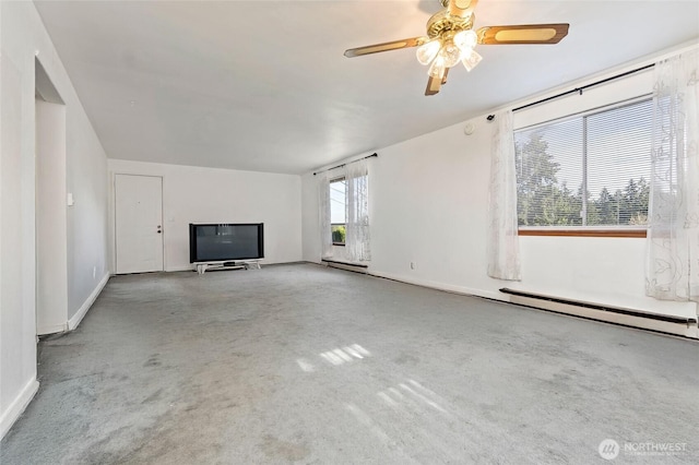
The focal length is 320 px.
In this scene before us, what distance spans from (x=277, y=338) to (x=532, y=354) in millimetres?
1848

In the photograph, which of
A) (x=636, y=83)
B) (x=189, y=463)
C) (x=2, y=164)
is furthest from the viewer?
(x=636, y=83)

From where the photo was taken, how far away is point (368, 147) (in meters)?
5.61

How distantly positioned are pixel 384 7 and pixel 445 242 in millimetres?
3178

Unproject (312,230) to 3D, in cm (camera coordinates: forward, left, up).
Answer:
(782, 88, 4)

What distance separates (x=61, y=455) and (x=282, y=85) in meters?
2.95

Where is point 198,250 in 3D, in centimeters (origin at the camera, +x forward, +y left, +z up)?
(645, 301, -36)

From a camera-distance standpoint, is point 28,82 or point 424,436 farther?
point 28,82

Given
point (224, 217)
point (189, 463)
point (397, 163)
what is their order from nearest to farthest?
1. point (189, 463)
2. point (397, 163)
3. point (224, 217)

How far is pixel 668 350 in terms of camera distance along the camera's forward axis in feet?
7.43

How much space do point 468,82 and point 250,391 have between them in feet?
10.3

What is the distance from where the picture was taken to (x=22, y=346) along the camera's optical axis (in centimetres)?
162

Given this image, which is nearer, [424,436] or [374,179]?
[424,436]

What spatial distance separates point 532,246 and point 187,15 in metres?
3.70

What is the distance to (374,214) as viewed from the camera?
5840 mm

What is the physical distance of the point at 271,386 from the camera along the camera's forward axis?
5.82ft

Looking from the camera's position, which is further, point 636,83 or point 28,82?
point 636,83

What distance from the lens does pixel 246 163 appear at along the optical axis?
6688 millimetres

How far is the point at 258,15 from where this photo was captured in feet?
6.79

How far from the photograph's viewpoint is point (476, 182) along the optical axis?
411 cm

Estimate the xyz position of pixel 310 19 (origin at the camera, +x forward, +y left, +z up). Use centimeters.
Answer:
(211, 25, 139)

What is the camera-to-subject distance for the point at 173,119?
4.03 m

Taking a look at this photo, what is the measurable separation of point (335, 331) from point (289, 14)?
2332mm
